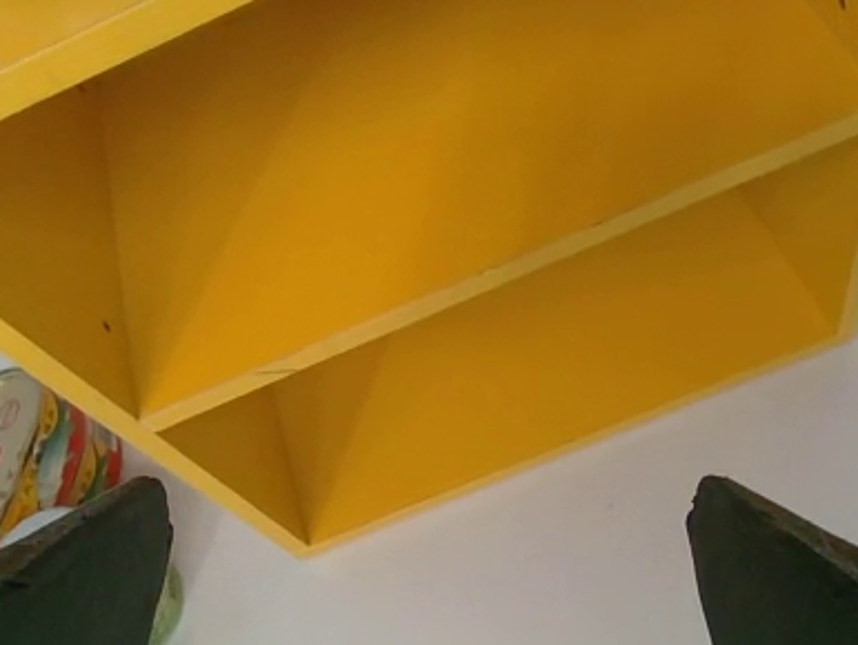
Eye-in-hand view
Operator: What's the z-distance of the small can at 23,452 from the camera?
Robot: about 51.2 cm
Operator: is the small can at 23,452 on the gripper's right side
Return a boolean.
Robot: false
